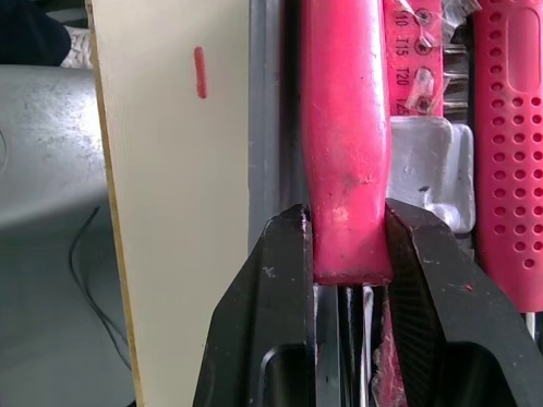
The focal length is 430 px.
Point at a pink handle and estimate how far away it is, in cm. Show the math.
Pixel: (341, 84)
Edges: (301, 112), (390, 110)
Apparent size = √((390 − 301)² + (112 − 110)²) = 89 px
True size ≈ 1.9 cm
Distance from the camera = focal length × true size / apparent size = 430 × 1.9 / 89 = 9.2 cm
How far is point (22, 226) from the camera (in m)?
0.254
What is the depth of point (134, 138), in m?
0.126
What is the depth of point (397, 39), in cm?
11.0
